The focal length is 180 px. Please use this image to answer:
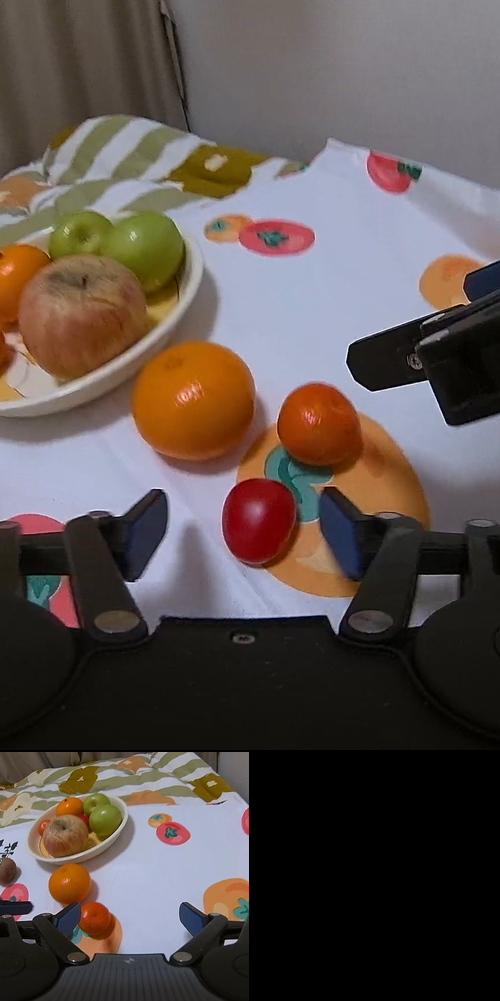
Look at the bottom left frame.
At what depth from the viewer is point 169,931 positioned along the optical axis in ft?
0.666

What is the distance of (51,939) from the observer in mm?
71

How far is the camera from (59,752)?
1003 millimetres

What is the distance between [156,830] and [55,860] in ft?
0.589

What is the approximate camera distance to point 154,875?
256 millimetres

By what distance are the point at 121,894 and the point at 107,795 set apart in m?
0.225

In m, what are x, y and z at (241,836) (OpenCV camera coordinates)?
(0.210, -0.068, 0.270)

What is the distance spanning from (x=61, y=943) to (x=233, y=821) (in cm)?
35.3

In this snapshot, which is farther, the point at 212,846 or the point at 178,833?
the point at 178,833

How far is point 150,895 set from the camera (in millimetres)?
237

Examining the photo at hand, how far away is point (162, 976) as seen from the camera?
5.0 cm

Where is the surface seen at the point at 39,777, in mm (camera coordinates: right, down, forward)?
(-643, -728, 1088)

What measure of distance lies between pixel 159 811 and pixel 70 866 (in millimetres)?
222

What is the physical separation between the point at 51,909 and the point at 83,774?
0.919 m

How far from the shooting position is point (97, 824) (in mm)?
279

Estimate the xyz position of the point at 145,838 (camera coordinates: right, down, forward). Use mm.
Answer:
(36, -66, 305)

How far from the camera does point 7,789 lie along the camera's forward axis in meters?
1.115

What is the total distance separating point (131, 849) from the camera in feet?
0.961

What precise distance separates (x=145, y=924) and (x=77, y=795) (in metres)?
0.839

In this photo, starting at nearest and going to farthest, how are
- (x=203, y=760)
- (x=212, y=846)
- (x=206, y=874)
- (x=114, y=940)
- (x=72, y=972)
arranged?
(x=72, y=972)
(x=114, y=940)
(x=206, y=874)
(x=212, y=846)
(x=203, y=760)

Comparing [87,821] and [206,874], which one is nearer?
[206,874]

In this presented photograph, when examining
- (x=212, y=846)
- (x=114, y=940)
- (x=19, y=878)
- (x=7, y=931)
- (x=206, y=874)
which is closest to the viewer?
(x=7, y=931)
